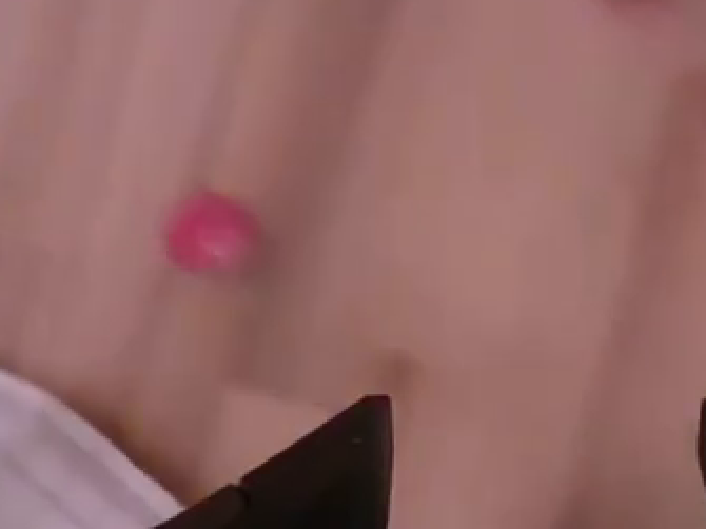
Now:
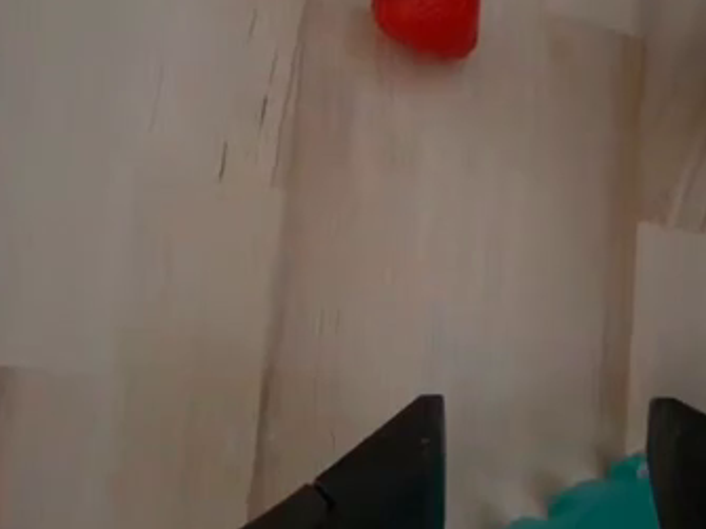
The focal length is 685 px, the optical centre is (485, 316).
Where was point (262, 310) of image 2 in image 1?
[609, 342]
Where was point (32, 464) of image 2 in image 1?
[426, 438]
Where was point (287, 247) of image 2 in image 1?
[636, 290]
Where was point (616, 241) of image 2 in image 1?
out of view
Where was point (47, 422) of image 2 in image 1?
[440, 407]
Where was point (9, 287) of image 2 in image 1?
[428, 298]
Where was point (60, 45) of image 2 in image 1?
[487, 105]
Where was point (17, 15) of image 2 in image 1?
[460, 80]
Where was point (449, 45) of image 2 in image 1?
out of view
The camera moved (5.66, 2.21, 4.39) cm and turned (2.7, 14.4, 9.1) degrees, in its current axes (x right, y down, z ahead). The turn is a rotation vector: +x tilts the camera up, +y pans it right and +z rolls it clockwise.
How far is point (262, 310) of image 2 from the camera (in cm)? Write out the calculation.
Same point in image 1: (609, 342)
Lens distortion: small
Corrected for the turn = (609, 342) rotated by (-2.7, -14.4, -9.1) degrees = (441, 368)
Shift in x = 441 − 262 = 179 px
Pixels from centre = 441 − 485 = -44 px
Depth = (focal length × move right − pixels from centre × move ahead) / shift = (685 × 5.66 − (-44) × 4.39) / 179 = (3877.1 − (-193.16)) / 179 = 4070.26 / 179 = 22.7 cm
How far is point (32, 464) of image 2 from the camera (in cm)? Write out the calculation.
Same point in image 1: (426, 438)
Lens distortion: small
Corrected for the turn = (426, 438) rotated by (-2.7, -14.4, -9.1) degrees = (269, 501)
Shift in x = 269 − 32 = 237 px
Pixels from centre = 269 − 485 = -216 px
Depth = (focal length × move right − pixels from centre × move ahead) / shift = (685 × 5.66 − (-216) × 4.39) / 237 = (3877.1 − (-948.24)) / 237 = 4825.34 / 237 = 20.4 cm
